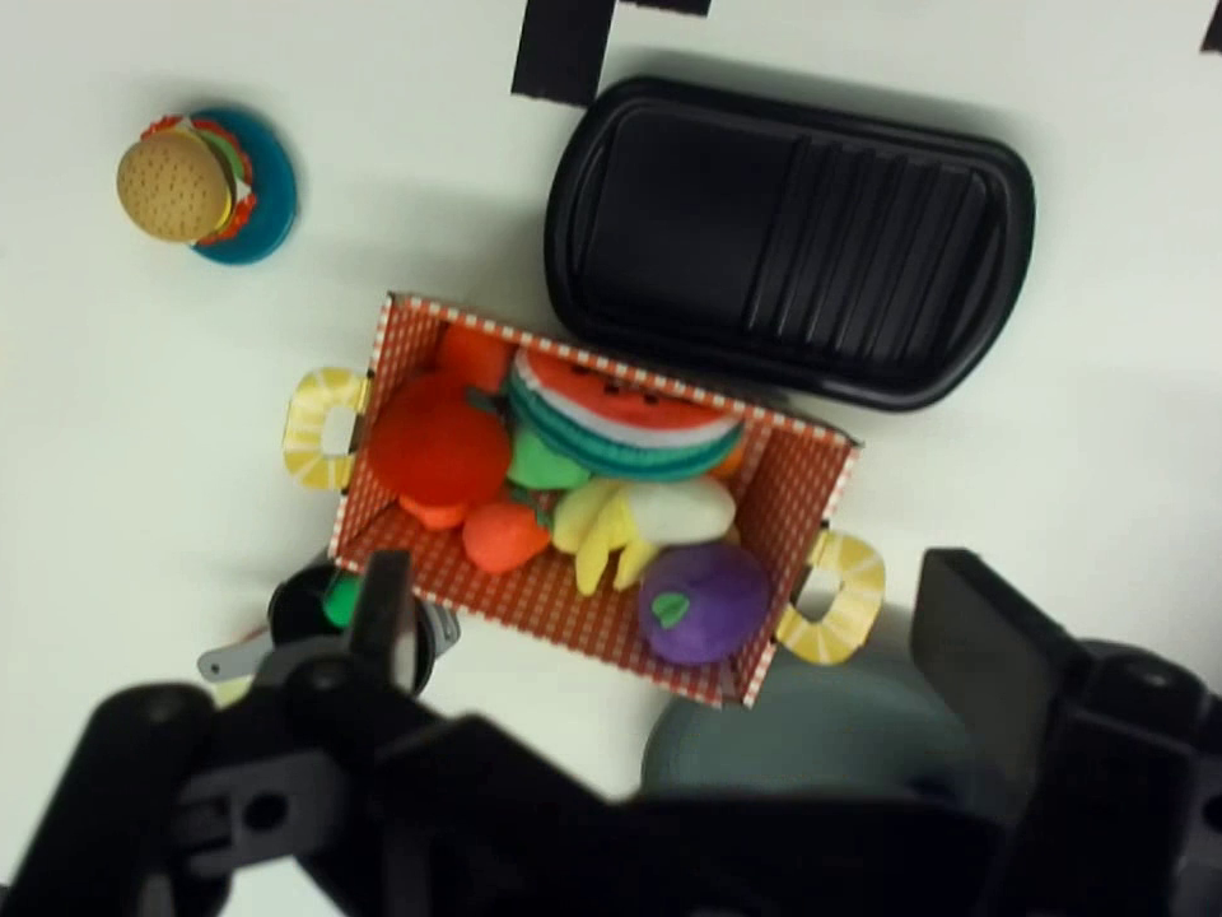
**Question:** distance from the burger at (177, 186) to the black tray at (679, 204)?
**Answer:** roughly 296 millimeters

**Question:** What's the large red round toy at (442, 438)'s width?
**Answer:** Around 80 millimeters across.

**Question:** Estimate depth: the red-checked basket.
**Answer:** 573 millimeters.

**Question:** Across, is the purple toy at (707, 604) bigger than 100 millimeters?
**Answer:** nope

